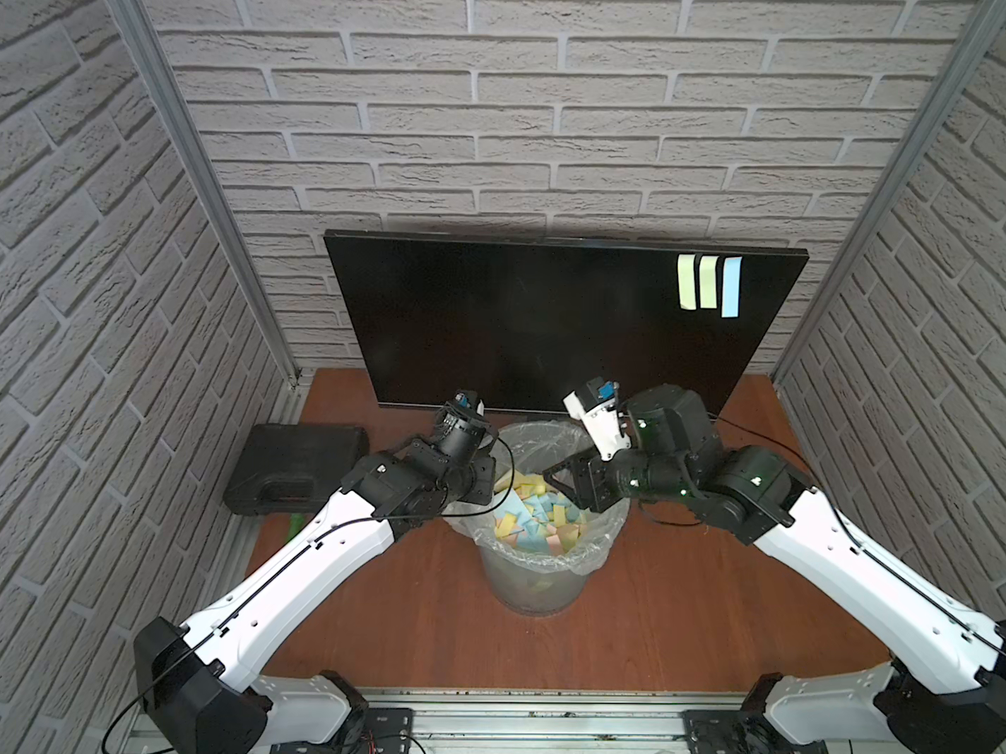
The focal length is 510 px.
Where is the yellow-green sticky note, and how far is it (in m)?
(707, 266), 0.652 m
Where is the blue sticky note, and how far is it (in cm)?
(732, 265), 64.7 cm
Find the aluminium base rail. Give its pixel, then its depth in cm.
(706, 746), 74.7 cm
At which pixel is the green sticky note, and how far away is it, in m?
(685, 262), 0.650 m
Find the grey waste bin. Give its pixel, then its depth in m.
(537, 589), 0.771 m
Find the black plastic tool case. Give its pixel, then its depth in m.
(275, 474), 0.960 m
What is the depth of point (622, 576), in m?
0.918
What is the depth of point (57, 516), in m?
0.618
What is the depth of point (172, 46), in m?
0.757
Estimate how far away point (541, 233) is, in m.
0.983
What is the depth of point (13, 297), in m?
0.552
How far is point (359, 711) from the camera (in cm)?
66.5
